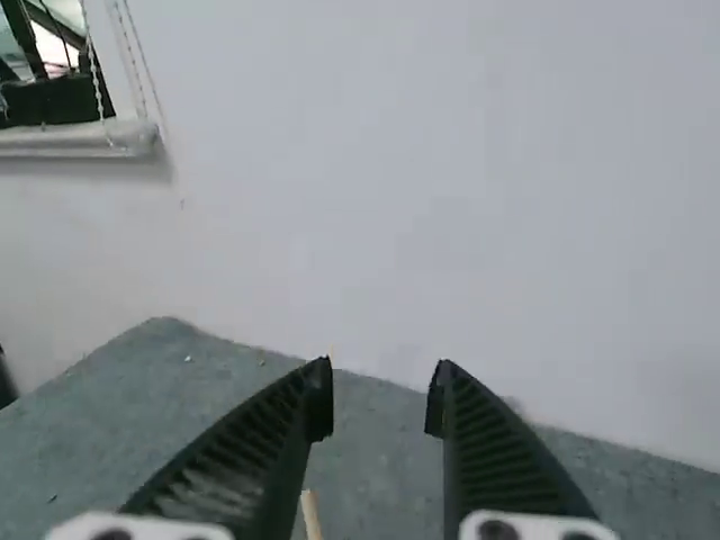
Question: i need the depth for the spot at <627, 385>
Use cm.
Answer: 40 cm.

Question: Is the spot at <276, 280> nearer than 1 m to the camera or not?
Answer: Yep.

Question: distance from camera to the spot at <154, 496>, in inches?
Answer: 3 in.

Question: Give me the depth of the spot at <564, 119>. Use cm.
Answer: 33 cm.

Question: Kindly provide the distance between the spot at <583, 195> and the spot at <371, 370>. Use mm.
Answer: 285 mm.

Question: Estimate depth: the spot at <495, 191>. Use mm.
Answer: 379 mm.

